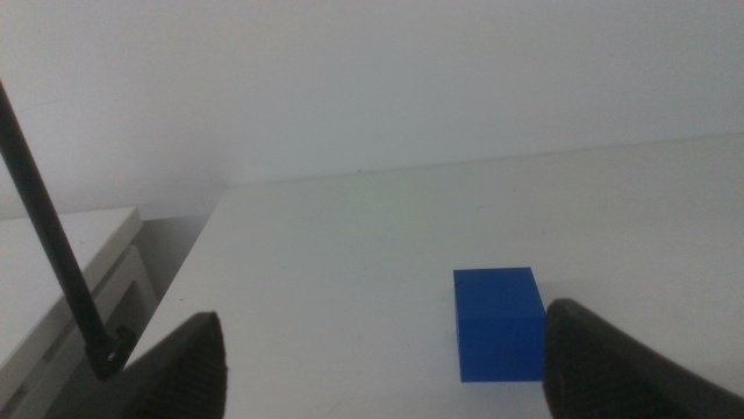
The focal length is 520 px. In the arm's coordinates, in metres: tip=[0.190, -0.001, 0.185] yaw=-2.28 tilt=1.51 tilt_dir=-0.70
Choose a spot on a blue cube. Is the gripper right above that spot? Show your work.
Blue cube: at (499, 324)
Spot straight below the gripper: below the picture
Offset right in the picture ≈ 0.056 m
Offset up in the picture ≈ 0.152 m
Picture right, in the arm's axes = (cos(yaw), sin(yaw)) = (cos(-2.28), sin(-2.28)) = (-0.651, -0.759)
Picture up, in the arm's axes = (-sin(yaw), cos(yaw)) = (0.759, -0.651)
Move = offset right × picture right + offset up × picture up = 0.056 × (-0.651, -0.759) + 0.152 × (0.759, -0.651) = (0.079, -0.141) m
Goal = tip + move = (0.190, -0.001) + (0.079, -0.141) = (0.269, -0.142) m
Length of the move = √(0.079² + (-0.141)²) = 0.162 m
Lined up (within 0.02 m)? 0.162 ≥ 0.02, so no
